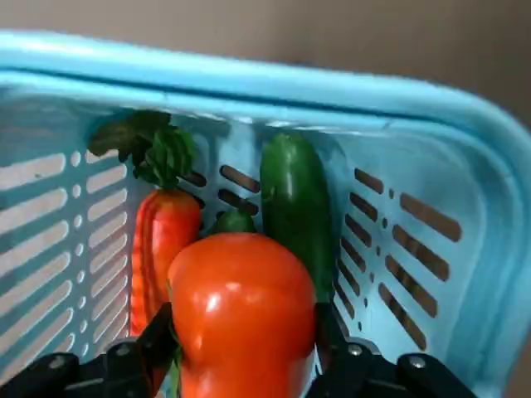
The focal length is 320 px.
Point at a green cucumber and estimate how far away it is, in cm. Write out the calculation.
Position in the image: (295, 208)
Edges: (263, 220), (331, 215)
Size in pixels = √((331 - 263)² + (220 - 215)²) = 68 px
Physical size ≈ 4.5 cm
Depth = focal length · physical size / size in pixels = 320 · 4.5 / 68 = 21.2 cm
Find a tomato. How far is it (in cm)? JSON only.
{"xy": [241, 303], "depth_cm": 11.1}
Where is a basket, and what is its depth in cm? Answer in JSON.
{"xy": [249, 75], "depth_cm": 7.7}
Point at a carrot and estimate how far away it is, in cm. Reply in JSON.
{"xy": [161, 240], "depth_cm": 20.4}
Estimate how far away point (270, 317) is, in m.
0.11
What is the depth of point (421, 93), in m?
0.08
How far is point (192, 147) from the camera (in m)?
0.21
